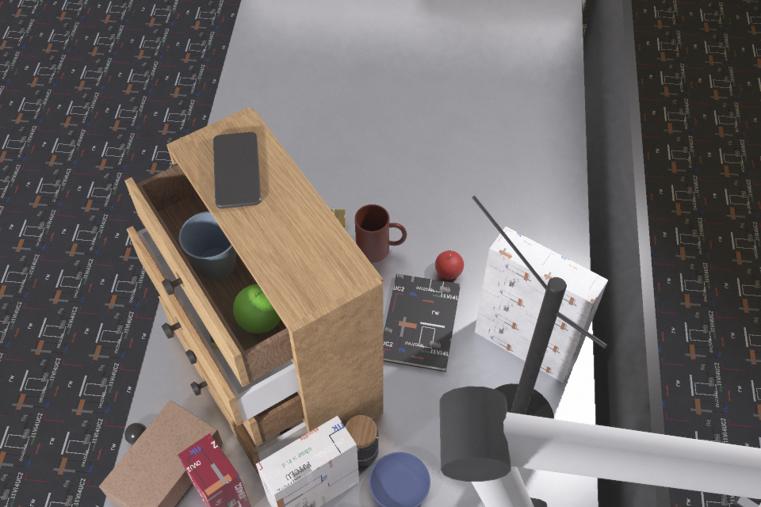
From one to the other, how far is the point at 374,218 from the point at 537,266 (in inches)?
18.04

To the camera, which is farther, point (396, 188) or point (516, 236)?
point (396, 188)

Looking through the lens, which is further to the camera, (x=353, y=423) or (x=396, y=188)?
(x=396, y=188)

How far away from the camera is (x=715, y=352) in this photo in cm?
275.3

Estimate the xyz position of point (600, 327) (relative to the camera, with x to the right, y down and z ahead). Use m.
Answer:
(0.466, 0.157, 1.917)

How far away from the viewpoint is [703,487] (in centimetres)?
110.7

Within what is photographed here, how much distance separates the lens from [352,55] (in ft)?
7.39

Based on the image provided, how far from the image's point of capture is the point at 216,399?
1.67 meters

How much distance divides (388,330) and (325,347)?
44.2 centimetres

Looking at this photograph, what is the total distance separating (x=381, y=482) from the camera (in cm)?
164.6

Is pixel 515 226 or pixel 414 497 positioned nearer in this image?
pixel 414 497

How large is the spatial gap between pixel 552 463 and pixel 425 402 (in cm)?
68.4

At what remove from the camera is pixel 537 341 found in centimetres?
142.5

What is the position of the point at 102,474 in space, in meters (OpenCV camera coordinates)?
(-0.783, 0.624, 2.547)

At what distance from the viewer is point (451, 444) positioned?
40.92 inches

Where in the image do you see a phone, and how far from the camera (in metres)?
[236,170], 1.436 metres

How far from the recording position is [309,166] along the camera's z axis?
205.8cm

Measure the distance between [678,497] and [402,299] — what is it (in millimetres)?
1175
